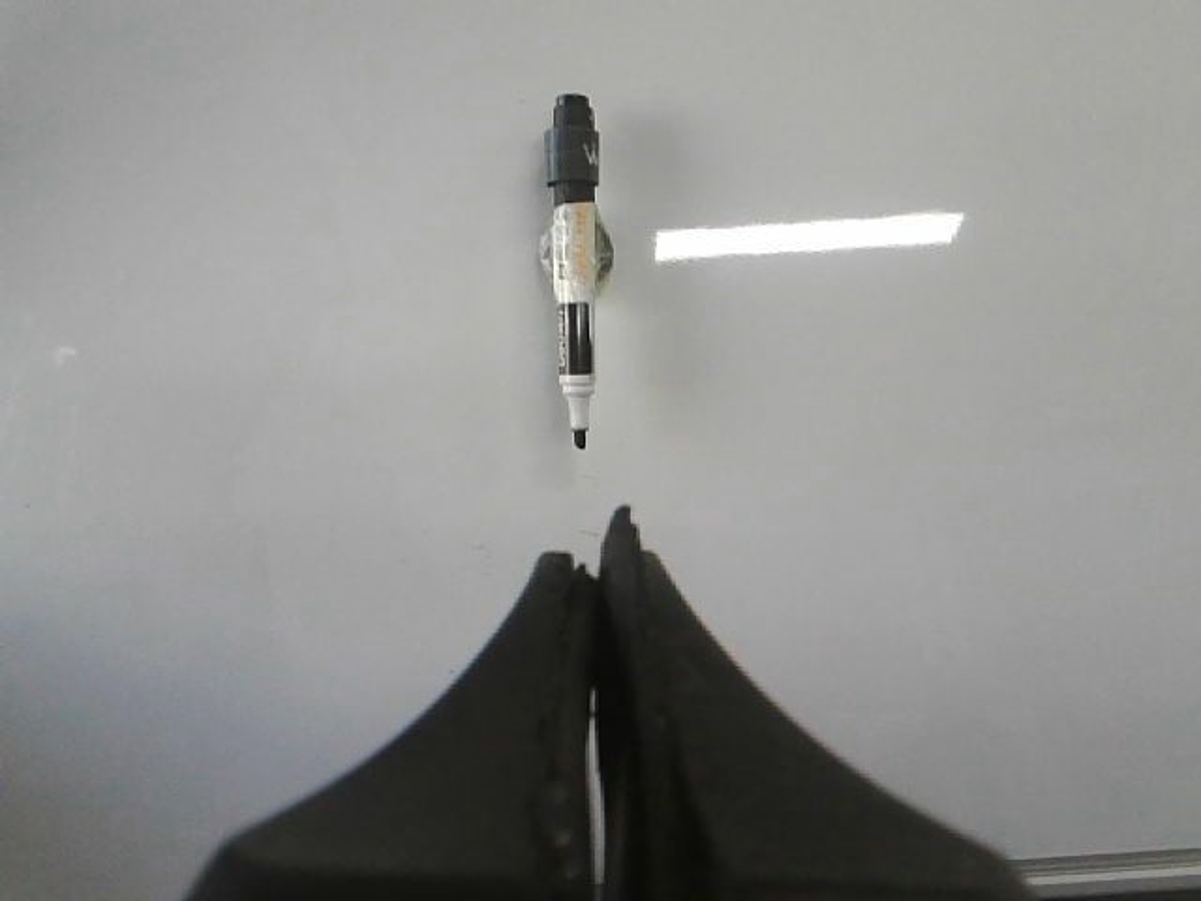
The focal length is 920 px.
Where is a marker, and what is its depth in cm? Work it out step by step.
Pixel: (577, 252)
Edge pixels: (577, 94), (577, 445)
Span in pixels = 445 - 94 = 351 px
Actual span ≈ 13.4 cm
Distance from the camera = focal length * actual span / span in pixels = 920 * 13.4 / 351 = 35.1 cm
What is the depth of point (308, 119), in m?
0.37
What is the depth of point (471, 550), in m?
0.39
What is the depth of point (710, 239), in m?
0.38
